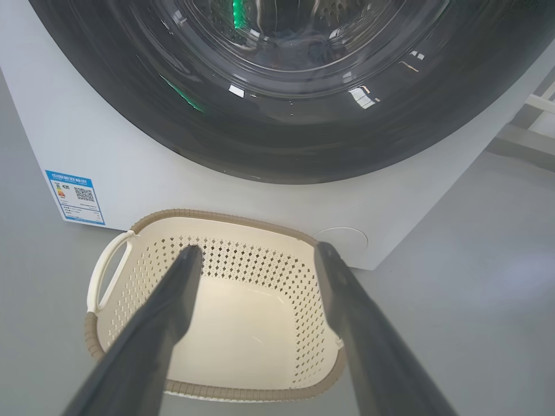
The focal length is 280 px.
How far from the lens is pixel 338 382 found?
1.343ft

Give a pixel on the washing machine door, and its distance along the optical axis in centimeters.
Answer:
(289, 133), 30.6 centimeters

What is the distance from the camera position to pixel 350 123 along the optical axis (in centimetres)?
30.1

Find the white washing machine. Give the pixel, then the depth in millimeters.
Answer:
[128, 167], 369 millimeters

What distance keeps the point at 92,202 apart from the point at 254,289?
0.294 metres

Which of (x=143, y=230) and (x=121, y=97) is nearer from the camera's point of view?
(x=121, y=97)

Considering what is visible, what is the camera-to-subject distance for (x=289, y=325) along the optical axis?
0.451m

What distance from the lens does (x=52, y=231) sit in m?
0.454

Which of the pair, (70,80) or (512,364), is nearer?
(70,80)

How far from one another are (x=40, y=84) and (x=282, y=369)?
0.468m

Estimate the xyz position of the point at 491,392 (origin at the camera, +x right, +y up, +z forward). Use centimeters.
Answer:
(35.0, -30.2, 45.5)

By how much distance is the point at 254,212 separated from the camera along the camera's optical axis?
1.430ft

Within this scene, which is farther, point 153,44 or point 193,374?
point 193,374

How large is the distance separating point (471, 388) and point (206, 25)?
2.090 feet

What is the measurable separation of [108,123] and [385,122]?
316mm

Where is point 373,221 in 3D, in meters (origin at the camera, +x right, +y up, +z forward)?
(0.153, -0.021, 0.452)

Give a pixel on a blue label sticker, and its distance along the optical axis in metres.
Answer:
[75, 197], 0.411 metres

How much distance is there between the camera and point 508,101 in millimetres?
309

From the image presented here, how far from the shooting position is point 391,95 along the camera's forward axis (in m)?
0.288

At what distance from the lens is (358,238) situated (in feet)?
1.593
